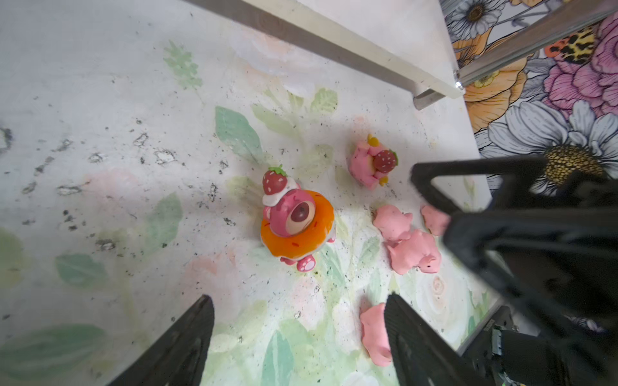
does the spot at (535, 243) sit further than 15 centimetres away from the lens
True or false?
false
Looking at this photo, what's the depth of the spot at (436, 268)? Reply in plain English.
Around 25.9 centimetres.
From the camera, how far is the spot at (553, 238)? Reply in plain English.
About 7.2 centimetres.
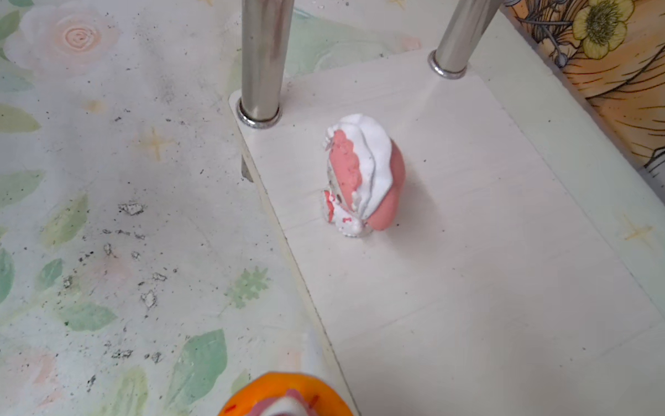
does the spot at (197, 302) sit further than 59 centimetres away from the lens
True or false?
false
Looking at this photo, what's the depth of the spot at (170, 128)? Reply in plain English.
Around 30.8 centimetres.
From the camera, how far is the spot at (286, 405)? Reply in plain English.
About 9.1 centimetres.
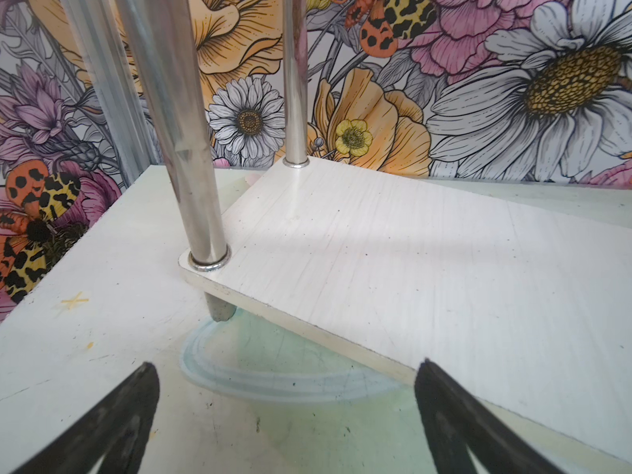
does the spot at (72, 136) sit further than 71 centimetres away from the lens
True or false?
false
Looking at this photo, what's the depth of the spot at (406, 112)? Reply in plain English.
Around 41.1 centimetres.
From the camera, how far is the spot at (581, 422)? Reply in plain English.
About 13.9 centimetres.
